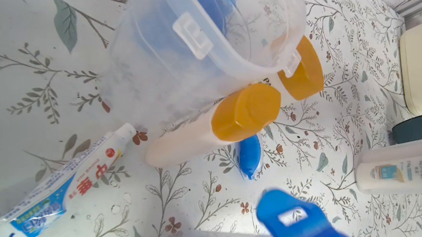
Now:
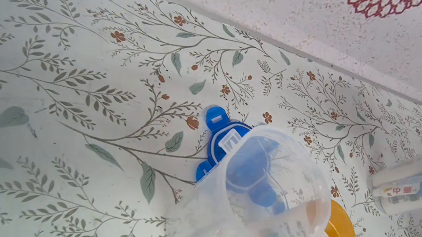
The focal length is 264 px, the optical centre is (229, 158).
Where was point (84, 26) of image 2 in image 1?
out of view
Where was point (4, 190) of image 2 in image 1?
out of view
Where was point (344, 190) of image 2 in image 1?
hidden
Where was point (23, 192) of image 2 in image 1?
out of view
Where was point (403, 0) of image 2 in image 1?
out of view
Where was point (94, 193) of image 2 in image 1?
out of view
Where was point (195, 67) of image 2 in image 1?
out of view
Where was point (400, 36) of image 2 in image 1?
out of view
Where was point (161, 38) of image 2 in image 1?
out of view
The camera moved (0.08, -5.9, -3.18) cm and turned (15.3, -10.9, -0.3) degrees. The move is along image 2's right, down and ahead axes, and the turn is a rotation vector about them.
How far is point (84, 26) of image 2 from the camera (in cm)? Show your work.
Same point in image 1: out of view, so can't triangulate
Depth ≈ 29.2 cm
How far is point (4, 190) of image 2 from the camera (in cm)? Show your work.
Same point in image 1: out of view, so can't triangulate
Depth ≈ 21.3 cm
